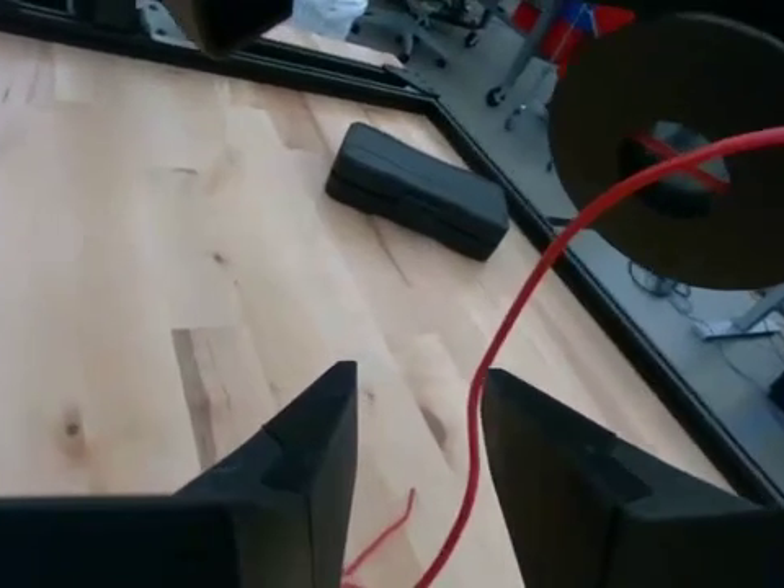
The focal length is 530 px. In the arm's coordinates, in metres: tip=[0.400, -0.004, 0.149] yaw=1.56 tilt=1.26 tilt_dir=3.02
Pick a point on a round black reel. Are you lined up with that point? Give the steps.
Round black reel: pixel (691, 71)
Where the gripper would land, going straight down: below the image
Error right in the image ~ 0.030 m
Error up in the image ~ 0.033 m
Image right, in the arm's axes = (cos(yaw), sin(yaw)) = (cos(1.56), sin(1.56)) = (0.011, 1.000)
Image up, in the arm's axes = (-sin(yaw), cos(yaw)) = (-1.000, 0.011)
Move = error right * image right + error up * image up = 0.030 * (0.011, 1.000) + 0.033 * (-1.000, 0.011) = (-0.033, 0.030) m
Target = tip + move = (0.400, -0.004) + (-0.033, 0.030) = (0.367, 0.026) m
Distance to move = sqrt((-0.033)**2 + 0.030**2) = 0.045 m
Lined up (within 0.02 m)? 0.045 >= 0.02, so no
